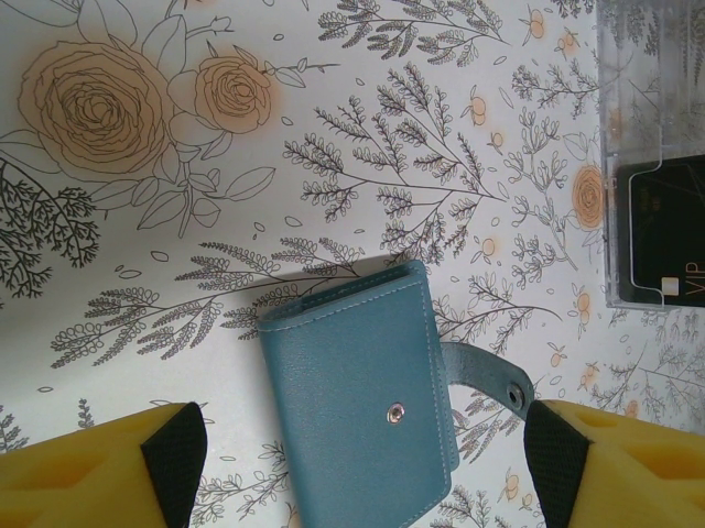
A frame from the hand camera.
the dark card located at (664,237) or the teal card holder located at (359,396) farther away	The dark card
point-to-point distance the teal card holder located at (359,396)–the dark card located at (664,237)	22.0 centimetres
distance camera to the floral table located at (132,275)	13.3 centimetres
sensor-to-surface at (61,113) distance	12.2 centimetres
